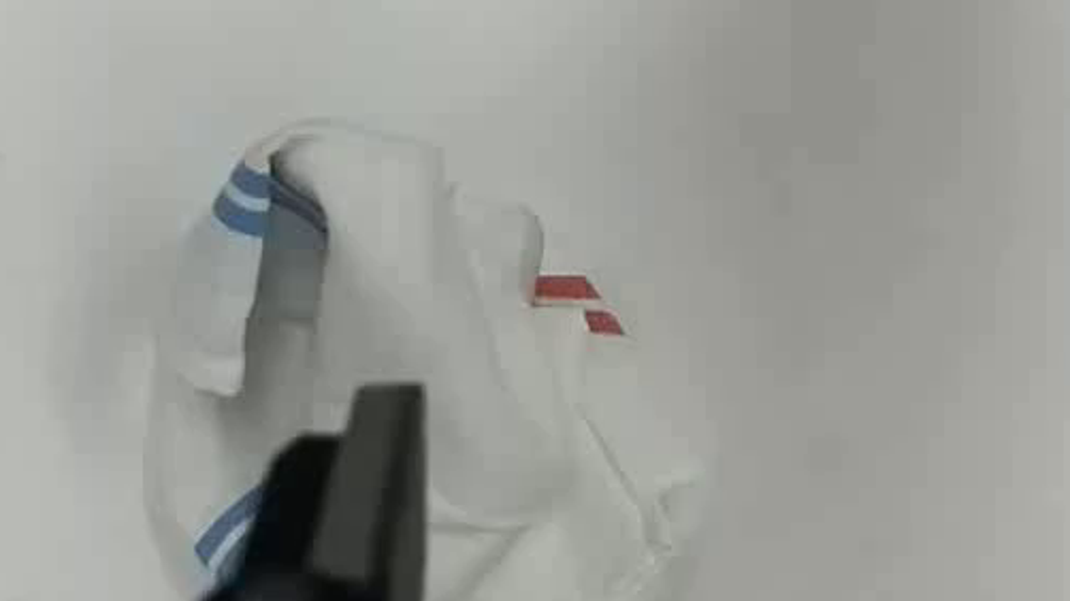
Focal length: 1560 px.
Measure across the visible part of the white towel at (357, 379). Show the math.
Physical span ≈ 23.6 cm
Edge pixels: (163, 319), (698, 486)
Span in the image = √((698 − 163)² + (486 − 319)²) = 560 px
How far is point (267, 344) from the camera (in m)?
0.638
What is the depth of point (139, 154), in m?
0.663
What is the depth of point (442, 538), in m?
0.587
